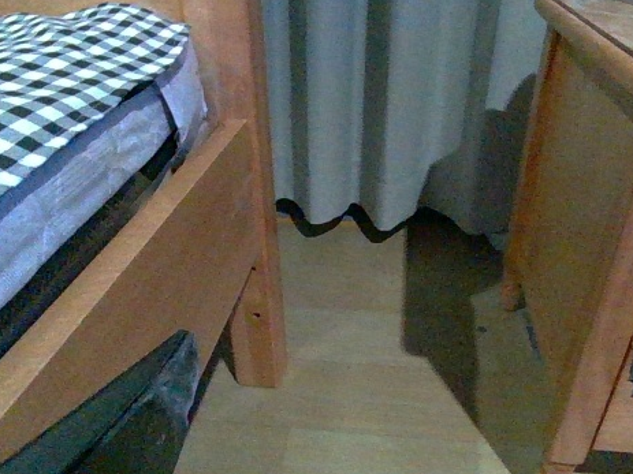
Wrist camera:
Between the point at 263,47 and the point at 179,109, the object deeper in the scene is the point at 263,47.
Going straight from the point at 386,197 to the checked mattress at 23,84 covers 28.4 in.
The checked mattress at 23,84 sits 13.6 in from the camera.
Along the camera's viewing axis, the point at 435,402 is 28.5 in out.
